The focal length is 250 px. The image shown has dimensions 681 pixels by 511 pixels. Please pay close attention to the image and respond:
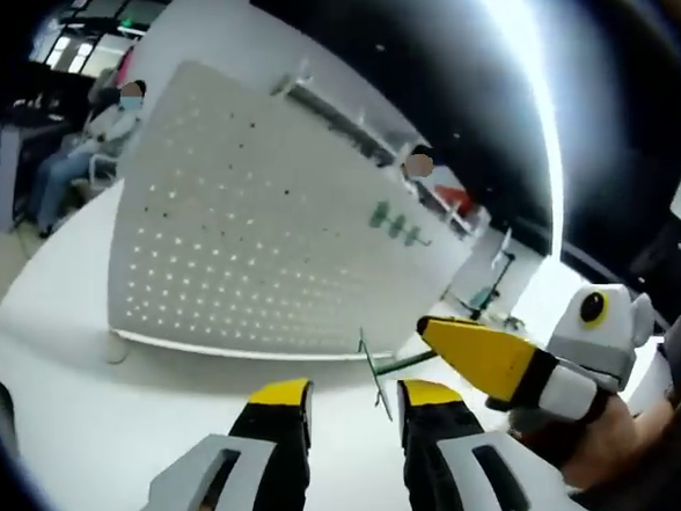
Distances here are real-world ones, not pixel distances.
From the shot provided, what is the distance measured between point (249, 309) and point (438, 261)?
1.382 ft

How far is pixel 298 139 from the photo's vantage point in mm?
264

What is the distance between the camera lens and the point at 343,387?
446 millimetres

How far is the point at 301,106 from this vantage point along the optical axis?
90.60 inches

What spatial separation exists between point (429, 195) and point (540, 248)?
10.774 feet

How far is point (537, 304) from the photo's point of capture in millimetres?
3765

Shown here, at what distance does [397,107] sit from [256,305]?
11.295 ft

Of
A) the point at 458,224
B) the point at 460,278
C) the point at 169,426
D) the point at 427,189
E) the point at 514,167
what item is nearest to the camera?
the point at 169,426

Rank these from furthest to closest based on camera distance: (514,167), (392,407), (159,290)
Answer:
(514,167) → (392,407) → (159,290)

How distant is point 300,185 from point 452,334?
0.259 m

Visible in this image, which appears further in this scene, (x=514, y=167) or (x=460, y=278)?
(x=460, y=278)

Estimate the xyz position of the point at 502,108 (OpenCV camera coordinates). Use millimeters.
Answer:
(1650, -1562, 1809)

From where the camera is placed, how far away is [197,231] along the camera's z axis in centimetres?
25.5

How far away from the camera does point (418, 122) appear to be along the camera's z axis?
3006 millimetres

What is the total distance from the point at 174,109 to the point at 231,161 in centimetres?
9.4

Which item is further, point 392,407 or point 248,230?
point 392,407

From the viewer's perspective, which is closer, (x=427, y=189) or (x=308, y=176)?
(x=308, y=176)

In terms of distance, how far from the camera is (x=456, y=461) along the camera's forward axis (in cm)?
4.3

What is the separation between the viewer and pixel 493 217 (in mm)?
4608

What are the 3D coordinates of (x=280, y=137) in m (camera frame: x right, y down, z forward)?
(-0.069, -0.135, 0.253)

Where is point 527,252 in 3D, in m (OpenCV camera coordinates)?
(4.148, -0.121, 4.328)

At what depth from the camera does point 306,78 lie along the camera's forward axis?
1793 millimetres

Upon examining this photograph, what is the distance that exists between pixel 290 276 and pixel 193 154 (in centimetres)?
21.5
